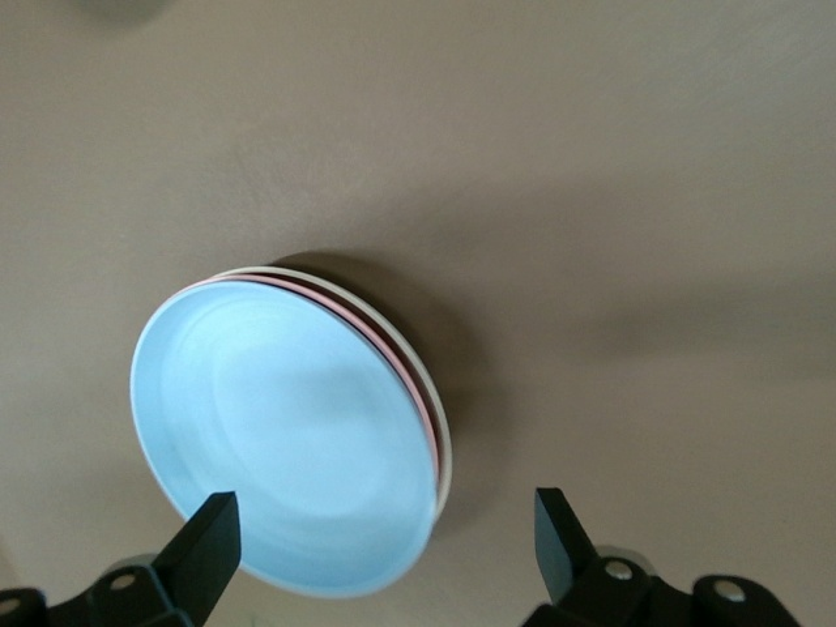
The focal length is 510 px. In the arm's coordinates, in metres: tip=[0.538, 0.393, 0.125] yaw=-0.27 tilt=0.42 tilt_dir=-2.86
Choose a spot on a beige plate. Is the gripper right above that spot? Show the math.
Beige plate: at (439, 425)
Where the gripper would land: (480, 354)
Offset right in the image: about -0.014 m
Offset up in the image: about -0.031 m
Image right, in the arm's axes = (cos(yaw), sin(yaw)) = (cos(-0.27), sin(-0.27)) = (0.964, -0.267)
Image up, in the arm's axes = (-sin(yaw), cos(yaw)) = (0.267, 0.964)
Move = offset right * image right + offset up * image up = -0.014 * (0.964, -0.267) + (-0.031) * (0.267, 0.964) = (-0.022, -0.026) m
Target = tip + move = (0.538, 0.393) + (-0.022, -0.026) = (0.516, 0.367) m
Length of the move = sqrt((-0.022)^2 + (-0.026)^2) = 0.034 m
Lined up (within 0.02 m)? 0.034 >= 0.02, so no
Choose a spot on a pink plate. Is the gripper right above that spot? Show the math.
Pink plate: at (388, 353)
Where the gripper would land: (480, 354)
Offset right in the image: about -0.035 m
Offset up in the image: about 0.013 m
Image right, in the arm's axes = (cos(yaw), sin(yaw)) = (cos(-0.27), sin(-0.27)) = (0.964, -0.267)
Image up, in the arm's axes = (-sin(yaw), cos(yaw)) = (0.267, 0.964)
Move = offset right * image right + offset up * image up = -0.035 * (0.964, -0.267) + 0.013 * (0.267, 0.964) = (-0.030, 0.022) m
Target = tip + move = (0.538, 0.393) + (-0.030, 0.022) = (0.508, 0.415) m
Length of the move = sqrt((-0.030)^2 + 0.022^2) = 0.037 m
Lined up (within 0.02 m)? 0.037 >= 0.02, so no
